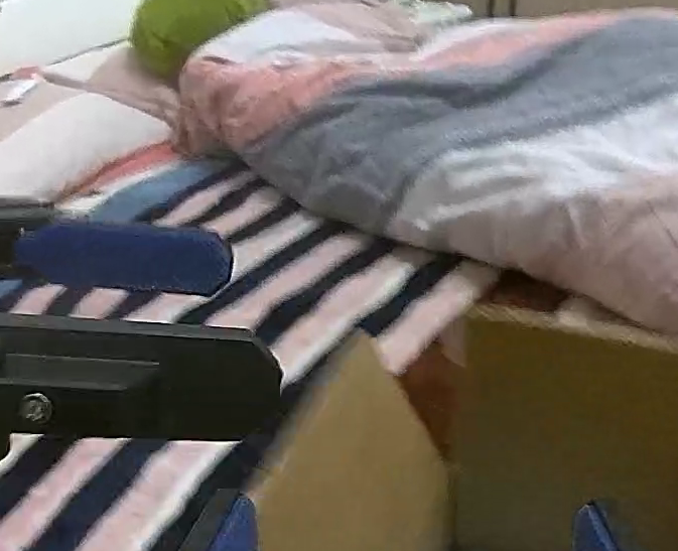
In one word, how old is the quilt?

Unknown

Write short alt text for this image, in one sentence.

An unmade bed with striped bedding, seen past cardboard flaps and parts of a gripper.

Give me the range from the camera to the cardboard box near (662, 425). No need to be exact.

19 centimetres

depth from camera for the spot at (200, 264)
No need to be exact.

18 centimetres

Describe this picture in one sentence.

A rumpled quilt and a striped sheet cover a bed, with brown cardboard in front and black and blue gripper parts at the edges of the view.

